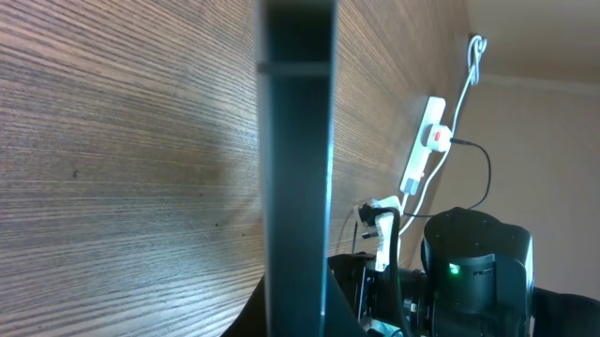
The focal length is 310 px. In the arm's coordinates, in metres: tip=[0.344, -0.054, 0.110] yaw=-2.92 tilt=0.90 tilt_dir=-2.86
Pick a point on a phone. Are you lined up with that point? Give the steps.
Phone: pixel (297, 168)
Where the gripper would land if lowered straight down: (118, 171)
Gap right in the picture ≈ -0.021 m (as if seen from straight overhead; perspective puts the point's pixel right of the landing spot)
Gap up in the picture ≈ 0.048 m
Picture right, in the arm's axes = (cos(yaw), sin(yaw)) = (cos(-2.92), sin(-2.92)) = (-0.976, -0.220)
Picture up, in the arm's axes = (-sin(yaw), cos(yaw)) = (0.220, -0.976)
Move = gap right × picture right + gap up × picture up = -0.021 × (-0.976, -0.220) + 0.048 × (0.220, -0.976) = (0.031, -0.042) m
Goal = tip + move = (0.344, -0.054) + (0.031, -0.042) = (0.375, -0.096) m
Distance to move = √(0.031² + (-0.042)²) = 0.052 m
Lined up (within 0.02 m)? 0.052 ≥ 0.02, so no
